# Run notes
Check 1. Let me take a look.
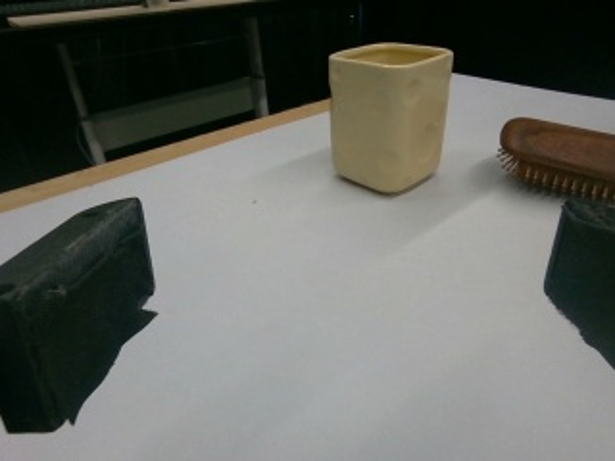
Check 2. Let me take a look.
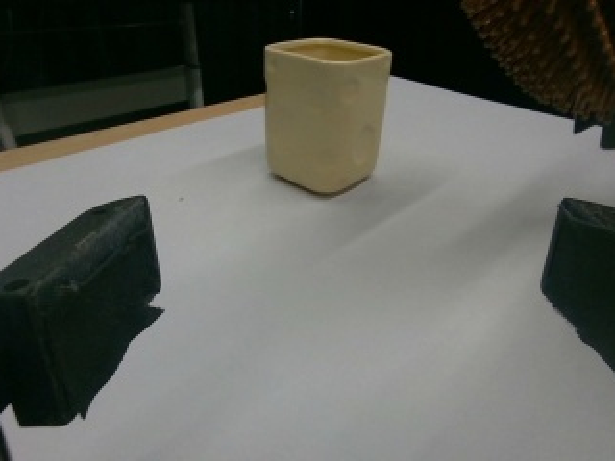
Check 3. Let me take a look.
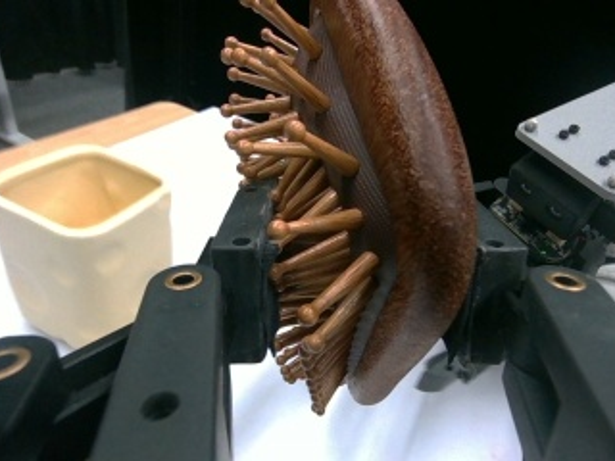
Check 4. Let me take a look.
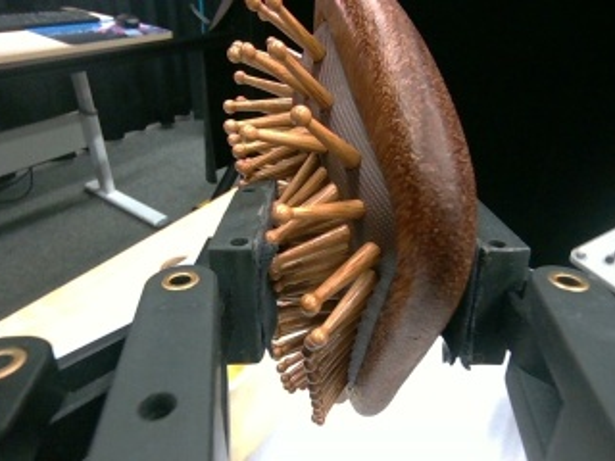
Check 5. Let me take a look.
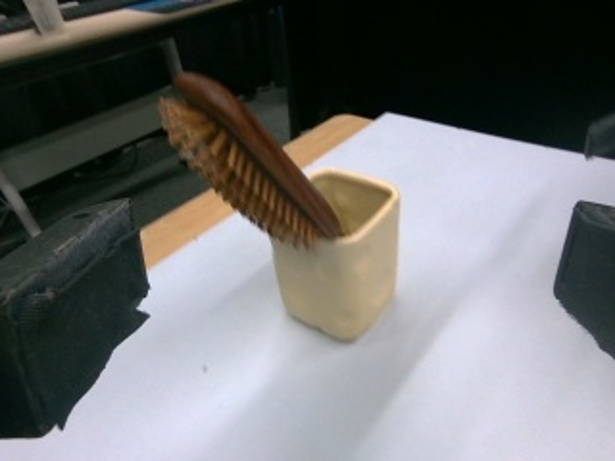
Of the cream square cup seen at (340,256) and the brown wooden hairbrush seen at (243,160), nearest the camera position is the brown wooden hairbrush.
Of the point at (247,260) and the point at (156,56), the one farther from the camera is the point at (156,56).
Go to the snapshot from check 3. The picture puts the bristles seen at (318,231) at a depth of 9.0 cm.
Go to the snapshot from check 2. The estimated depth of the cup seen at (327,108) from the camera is 30.6 cm.
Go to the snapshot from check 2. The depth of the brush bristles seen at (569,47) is 18.3 cm.
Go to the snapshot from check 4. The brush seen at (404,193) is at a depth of 7.4 cm.
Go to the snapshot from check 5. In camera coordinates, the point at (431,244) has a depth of 42.6 cm.
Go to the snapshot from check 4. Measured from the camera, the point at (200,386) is 5.4 cm away.
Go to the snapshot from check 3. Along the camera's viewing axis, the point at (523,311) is 7.8 cm out.
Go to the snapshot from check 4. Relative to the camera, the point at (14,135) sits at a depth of 151.2 cm.
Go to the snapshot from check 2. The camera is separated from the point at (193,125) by 49.1 cm.
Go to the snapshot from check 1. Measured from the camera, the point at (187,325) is 24.7 cm away.
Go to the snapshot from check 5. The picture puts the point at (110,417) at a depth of 31.0 cm.
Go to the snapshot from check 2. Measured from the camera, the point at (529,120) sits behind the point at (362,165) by 20.0 cm.
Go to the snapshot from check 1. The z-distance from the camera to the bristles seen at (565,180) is 33.1 cm.
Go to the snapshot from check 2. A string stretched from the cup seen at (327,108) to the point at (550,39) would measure 15.3 cm.
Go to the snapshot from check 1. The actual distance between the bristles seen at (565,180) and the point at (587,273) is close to 30.0 cm.
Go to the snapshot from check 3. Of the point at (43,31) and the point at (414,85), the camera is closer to the point at (414,85).
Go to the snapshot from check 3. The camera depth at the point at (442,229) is 7.3 cm.
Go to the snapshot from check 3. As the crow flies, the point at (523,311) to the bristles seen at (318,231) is 4.4 cm.
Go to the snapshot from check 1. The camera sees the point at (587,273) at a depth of 8.0 cm.
